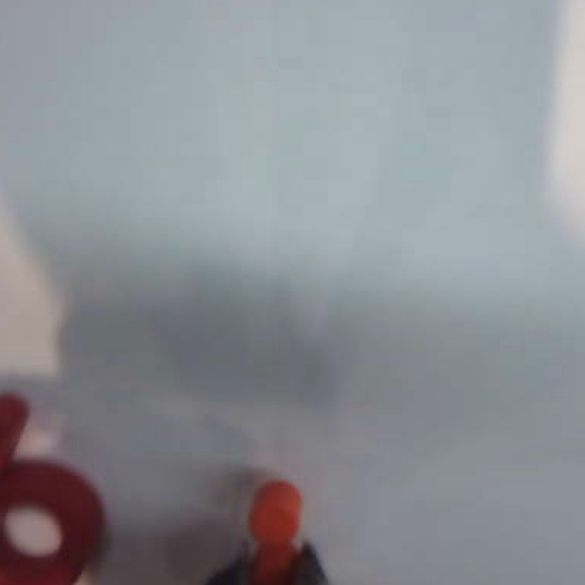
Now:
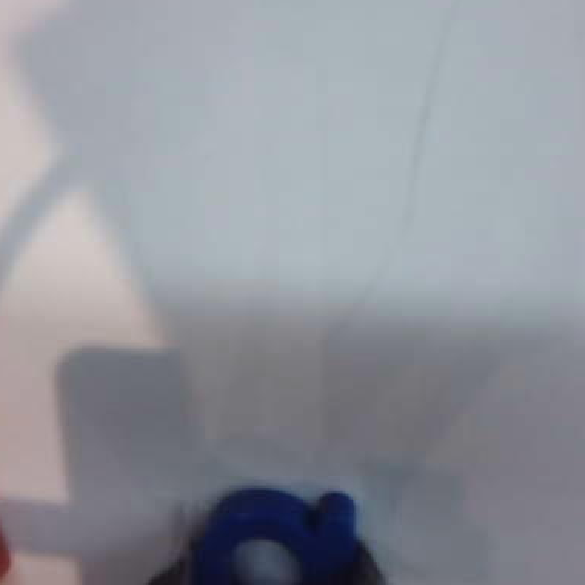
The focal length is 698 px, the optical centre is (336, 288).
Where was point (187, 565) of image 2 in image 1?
on the gripper
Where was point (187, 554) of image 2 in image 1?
on the gripper
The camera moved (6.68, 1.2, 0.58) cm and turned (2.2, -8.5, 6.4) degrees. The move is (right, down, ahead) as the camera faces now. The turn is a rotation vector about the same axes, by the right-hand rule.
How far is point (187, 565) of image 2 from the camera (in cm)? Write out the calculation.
In image 1: it moves with the camera, so can't triangulate
Estimated depth ≈ 9.0 cm
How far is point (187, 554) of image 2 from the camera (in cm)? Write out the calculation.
In image 1: it moves with the camera, so can't triangulate
Estimated depth ≈ 9.2 cm
